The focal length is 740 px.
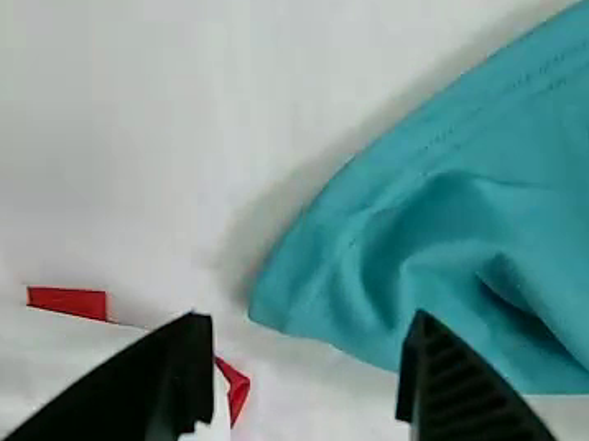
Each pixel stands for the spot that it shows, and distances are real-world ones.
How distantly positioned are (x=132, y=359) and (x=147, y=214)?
152 mm

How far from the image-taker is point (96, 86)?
0.891 feet

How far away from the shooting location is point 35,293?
0.877 feet

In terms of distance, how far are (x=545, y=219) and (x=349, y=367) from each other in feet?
0.26

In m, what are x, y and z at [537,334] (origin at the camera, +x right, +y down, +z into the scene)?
(0.076, 0.036, 0.240)

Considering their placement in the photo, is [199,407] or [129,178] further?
[129,178]

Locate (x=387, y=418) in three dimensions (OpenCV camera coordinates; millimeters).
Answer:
(31, 66, 248)

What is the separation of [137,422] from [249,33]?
18.8cm

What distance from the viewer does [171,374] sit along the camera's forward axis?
0.385 ft

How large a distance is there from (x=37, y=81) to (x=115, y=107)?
0.03 meters

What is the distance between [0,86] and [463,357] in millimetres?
221

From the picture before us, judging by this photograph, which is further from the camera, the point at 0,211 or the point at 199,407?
the point at 0,211

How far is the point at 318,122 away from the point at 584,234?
0.307ft

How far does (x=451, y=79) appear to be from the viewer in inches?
10.01

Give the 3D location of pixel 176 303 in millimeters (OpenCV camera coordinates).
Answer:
(-42, 29, 260)

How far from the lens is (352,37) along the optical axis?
26.0 cm

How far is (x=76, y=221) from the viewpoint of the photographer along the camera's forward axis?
0.880ft

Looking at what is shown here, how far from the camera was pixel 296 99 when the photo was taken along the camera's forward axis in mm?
260

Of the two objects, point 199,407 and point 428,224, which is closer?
point 199,407

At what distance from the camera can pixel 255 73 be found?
26.3 cm

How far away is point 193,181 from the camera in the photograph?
0.864ft
